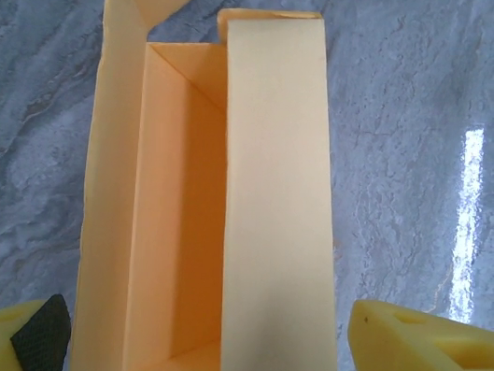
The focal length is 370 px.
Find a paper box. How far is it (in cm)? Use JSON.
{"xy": [198, 126], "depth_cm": 19.2}
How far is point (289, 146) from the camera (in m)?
0.13
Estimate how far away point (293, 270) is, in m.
0.12
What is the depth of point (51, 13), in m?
0.30
